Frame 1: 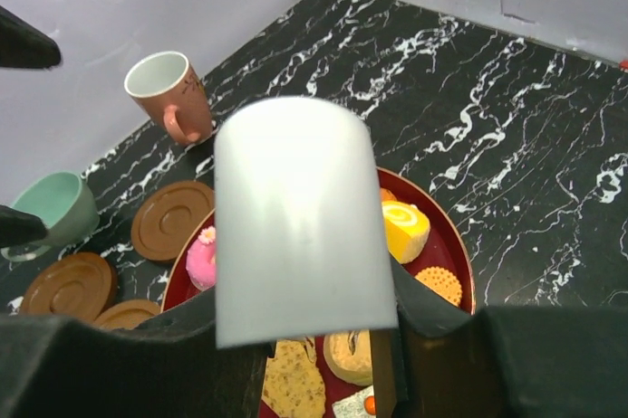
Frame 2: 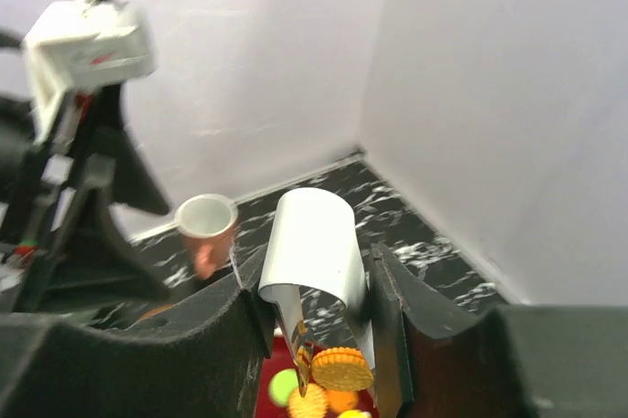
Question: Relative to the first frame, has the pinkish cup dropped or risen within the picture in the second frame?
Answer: dropped

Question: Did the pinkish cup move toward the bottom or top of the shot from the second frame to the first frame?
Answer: top

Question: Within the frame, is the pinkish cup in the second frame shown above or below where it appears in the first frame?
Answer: below

